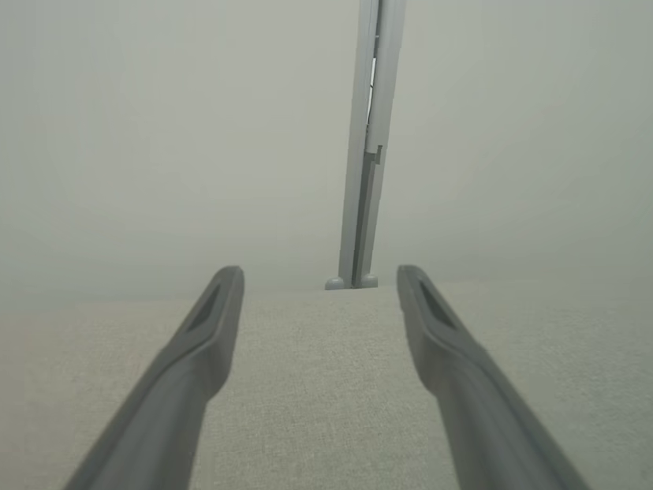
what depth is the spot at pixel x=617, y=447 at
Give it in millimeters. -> 256
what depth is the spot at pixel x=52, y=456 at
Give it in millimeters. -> 229
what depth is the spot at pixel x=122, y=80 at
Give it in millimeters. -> 573
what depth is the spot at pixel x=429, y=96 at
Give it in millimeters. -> 682
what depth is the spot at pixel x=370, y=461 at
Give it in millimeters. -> 239
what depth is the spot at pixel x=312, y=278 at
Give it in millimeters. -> 767
